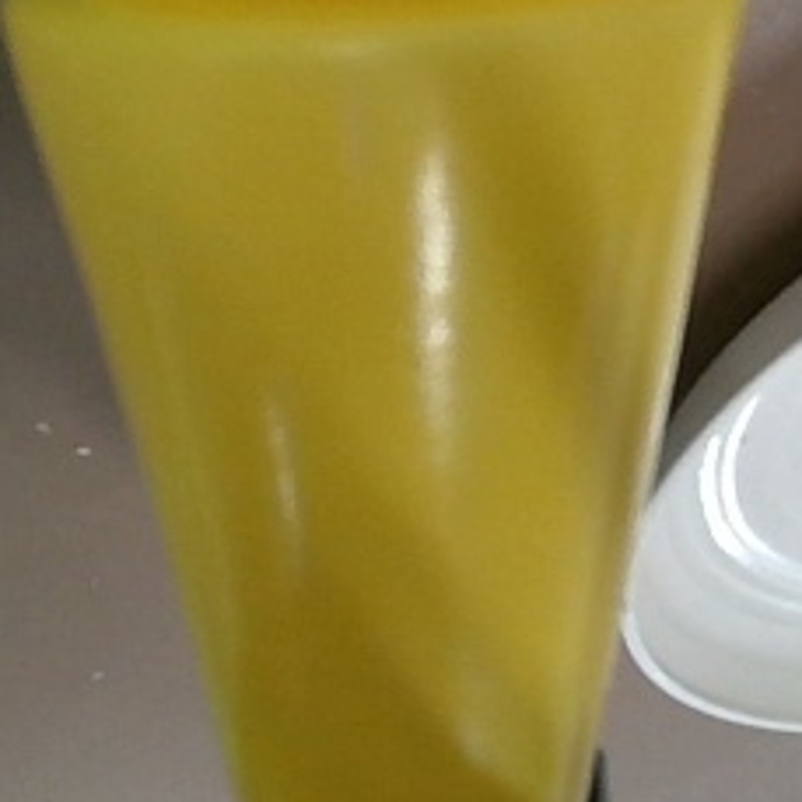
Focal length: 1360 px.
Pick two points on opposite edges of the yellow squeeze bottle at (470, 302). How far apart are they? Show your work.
Actual size ≈ 3.5 cm
Edge pixels: (123, 397), (694, 241)
Size in the image = √((694 − 123)² + (397 − 241)²) = 592 px
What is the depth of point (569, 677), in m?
0.09
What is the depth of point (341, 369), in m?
0.07
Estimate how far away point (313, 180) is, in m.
0.07
